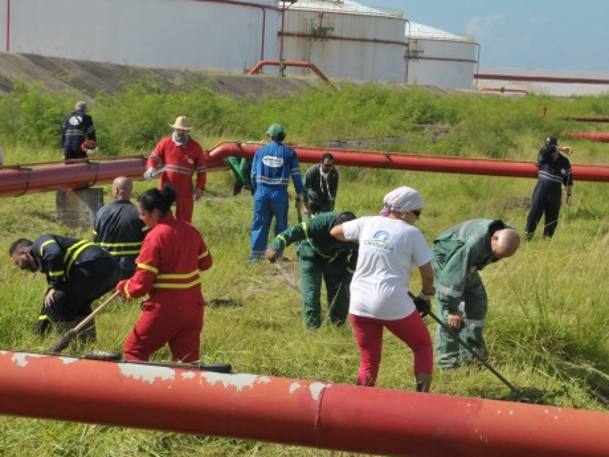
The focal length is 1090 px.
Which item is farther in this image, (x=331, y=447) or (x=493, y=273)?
(x=493, y=273)

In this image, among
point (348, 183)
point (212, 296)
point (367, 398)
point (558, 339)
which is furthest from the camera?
point (348, 183)

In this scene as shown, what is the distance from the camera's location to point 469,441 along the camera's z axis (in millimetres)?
2746

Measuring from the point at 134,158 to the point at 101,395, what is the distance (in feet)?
38.9

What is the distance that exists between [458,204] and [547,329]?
9.36 metres

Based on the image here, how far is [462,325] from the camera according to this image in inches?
284

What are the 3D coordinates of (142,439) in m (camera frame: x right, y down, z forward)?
(-0.84, 1.09, 5.66)

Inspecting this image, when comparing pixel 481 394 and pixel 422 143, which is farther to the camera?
pixel 422 143

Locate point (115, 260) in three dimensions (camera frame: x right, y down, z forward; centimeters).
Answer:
(-133, 22, 771)

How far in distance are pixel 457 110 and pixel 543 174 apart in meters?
23.3

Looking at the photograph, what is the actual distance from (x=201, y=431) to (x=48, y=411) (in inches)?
16.1

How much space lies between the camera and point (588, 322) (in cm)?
871

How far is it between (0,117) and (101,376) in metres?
18.5

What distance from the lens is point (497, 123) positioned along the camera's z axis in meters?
30.0

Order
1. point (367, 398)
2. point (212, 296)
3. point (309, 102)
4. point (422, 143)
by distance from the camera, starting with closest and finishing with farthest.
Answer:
point (367, 398) → point (212, 296) → point (422, 143) → point (309, 102)

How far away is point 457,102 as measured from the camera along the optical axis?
40110 mm

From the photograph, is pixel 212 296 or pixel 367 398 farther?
pixel 212 296

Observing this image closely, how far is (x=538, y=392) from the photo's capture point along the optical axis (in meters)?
7.20

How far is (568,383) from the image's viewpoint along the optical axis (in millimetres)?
7565

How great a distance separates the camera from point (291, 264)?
40.3 feet

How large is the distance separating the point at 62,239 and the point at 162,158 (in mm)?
5251

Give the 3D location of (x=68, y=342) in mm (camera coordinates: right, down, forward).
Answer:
(-1466, 706, 6802)

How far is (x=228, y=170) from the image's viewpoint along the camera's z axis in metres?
18.0
